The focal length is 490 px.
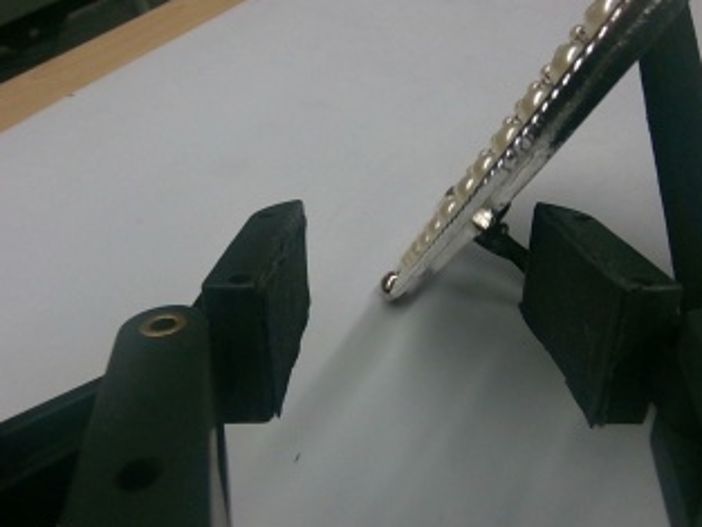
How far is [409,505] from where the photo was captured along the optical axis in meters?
0.148

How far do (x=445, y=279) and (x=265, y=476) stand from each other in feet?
0.326

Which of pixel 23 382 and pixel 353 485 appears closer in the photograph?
pixel 353 485

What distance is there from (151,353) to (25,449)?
2.0 centimetres

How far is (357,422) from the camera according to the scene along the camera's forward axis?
0.546 feet

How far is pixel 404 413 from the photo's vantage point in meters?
0.166

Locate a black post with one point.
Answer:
(689, 162)

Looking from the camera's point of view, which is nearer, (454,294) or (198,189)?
(454,294)

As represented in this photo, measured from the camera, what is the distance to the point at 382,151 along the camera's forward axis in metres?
0.255

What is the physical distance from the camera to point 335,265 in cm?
21.0

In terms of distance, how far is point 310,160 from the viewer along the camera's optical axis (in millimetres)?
256

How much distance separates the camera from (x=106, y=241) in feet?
0.761

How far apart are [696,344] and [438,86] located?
0.249 metres

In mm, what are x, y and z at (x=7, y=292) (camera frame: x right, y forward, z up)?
(-147, 218, -13)

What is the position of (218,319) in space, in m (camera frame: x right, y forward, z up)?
(-0.021, 0.081, -0.009)

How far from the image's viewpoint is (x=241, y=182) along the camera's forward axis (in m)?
0.249

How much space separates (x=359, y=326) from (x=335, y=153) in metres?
0.106

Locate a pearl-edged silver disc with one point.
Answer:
[521, 137]

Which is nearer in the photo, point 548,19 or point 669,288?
point 669,288
